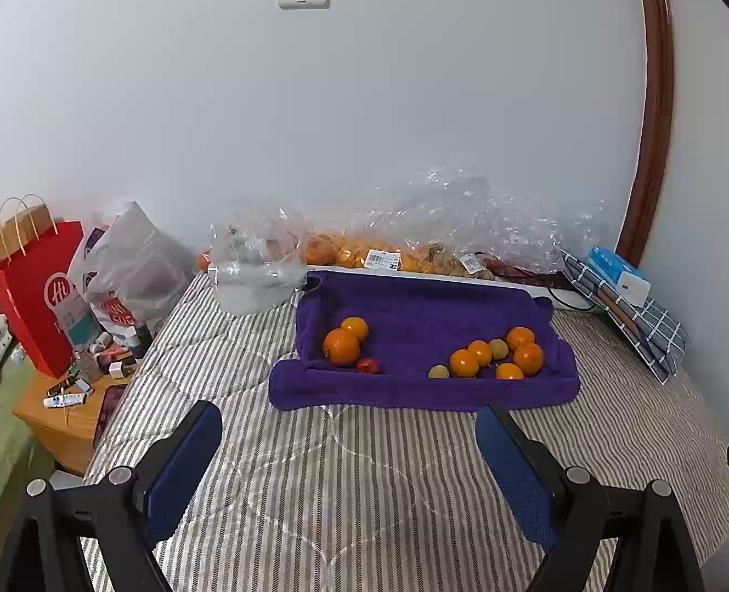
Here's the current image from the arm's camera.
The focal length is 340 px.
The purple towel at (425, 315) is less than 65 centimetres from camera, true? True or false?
True.
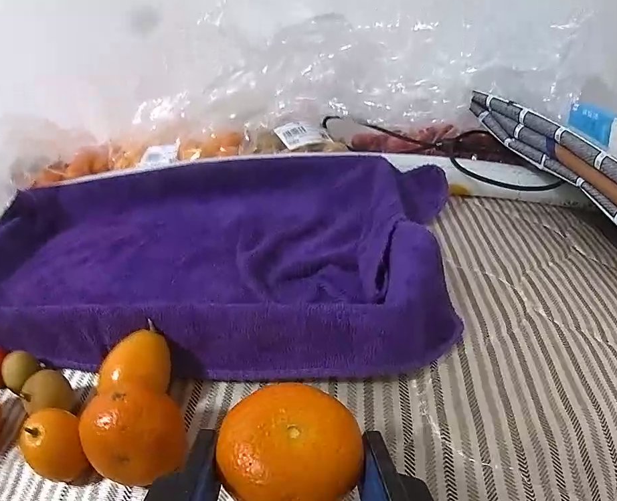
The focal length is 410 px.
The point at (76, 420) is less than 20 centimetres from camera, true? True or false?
True.
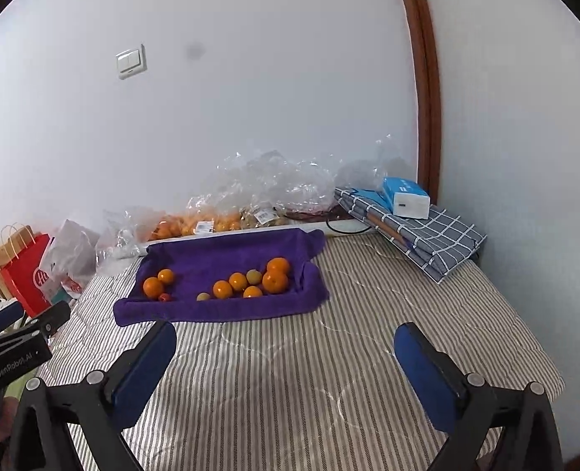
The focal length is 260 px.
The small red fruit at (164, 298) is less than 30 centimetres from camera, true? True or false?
False.
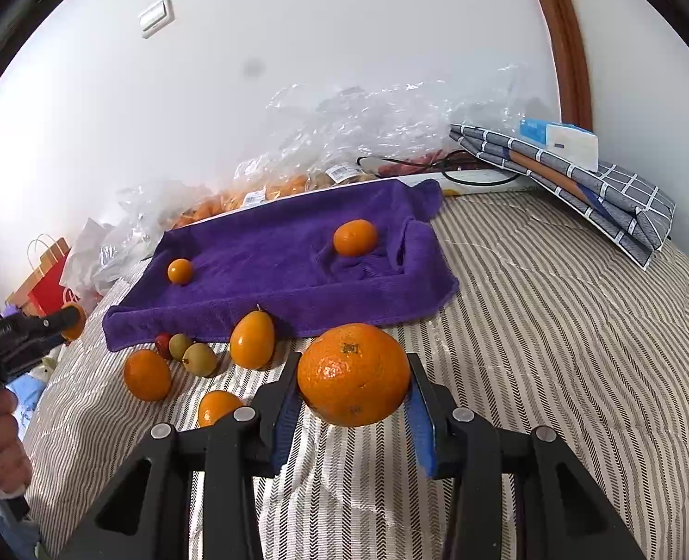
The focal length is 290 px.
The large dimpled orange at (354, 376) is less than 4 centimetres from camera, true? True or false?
False.
